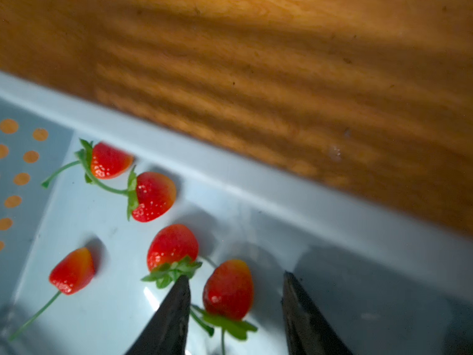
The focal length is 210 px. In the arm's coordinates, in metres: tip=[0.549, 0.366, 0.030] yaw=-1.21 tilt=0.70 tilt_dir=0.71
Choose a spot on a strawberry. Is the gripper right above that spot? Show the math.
Strawberry: at (229, 291)
Going straight down, the gripper lands at: (229, 286)
Offset right in the picture ~ 0.001 m
Offset up in the picture ~ 0.000 m
Picture right, in the arm's axes = (cos(yaw), sin(yaw)) = (cos(-1.21), sin(-1.21)) = (0.353, -0.936)
Picture up, in the arm's axes = (-sin(yaw), cos(yaw)) = (0.936, 0.353)
Move = offset right * picture right + offset up * picture up = 0.001 * (0.353, -0.936) + 0.000 * (0.936, 0.353) = (0.000, -0.001) m
Goal = tip + move = (0.549, 0.366) + (0.000, -0.001) = (0.549, 0.365) m
Distance to move = sqrt(0.000**2 + (-0.001)**2) = 0.001 m
Lined up (within 0.02 m)? 0.001 < 0.02, so yes
